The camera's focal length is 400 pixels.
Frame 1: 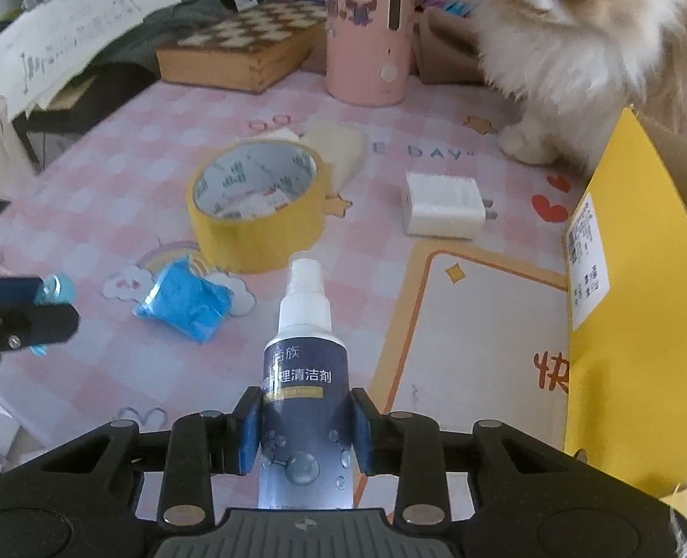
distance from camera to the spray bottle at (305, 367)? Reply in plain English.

Maybe 5.0 inches.

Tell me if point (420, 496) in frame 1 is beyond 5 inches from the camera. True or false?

False.

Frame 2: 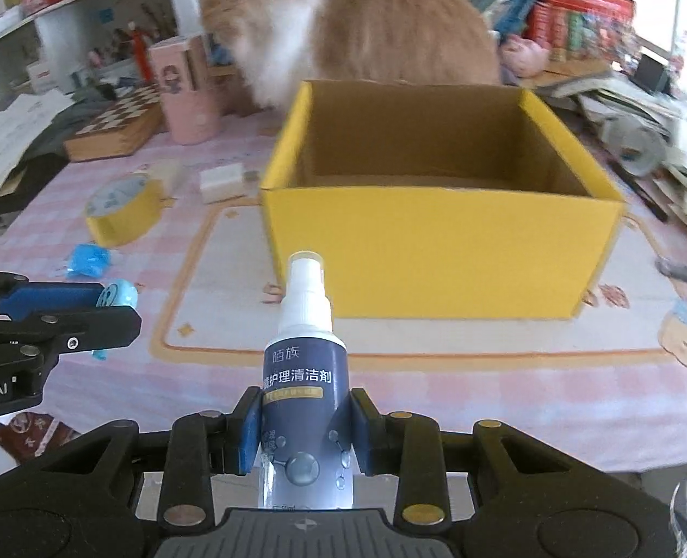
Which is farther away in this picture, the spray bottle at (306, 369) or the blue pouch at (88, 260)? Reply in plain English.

The blue pouch is further.

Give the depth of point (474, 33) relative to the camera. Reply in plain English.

I'd estimate 15.9 inches.

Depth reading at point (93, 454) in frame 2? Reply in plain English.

Its depth is about 2.7 inches.

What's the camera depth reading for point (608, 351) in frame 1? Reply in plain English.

Estimated at 6.8 inches.

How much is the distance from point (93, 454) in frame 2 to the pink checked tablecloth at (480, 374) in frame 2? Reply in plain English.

Around 10.2 inches, point to point.

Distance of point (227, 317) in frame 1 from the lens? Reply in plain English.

8.9 inches.

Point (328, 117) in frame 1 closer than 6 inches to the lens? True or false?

False.

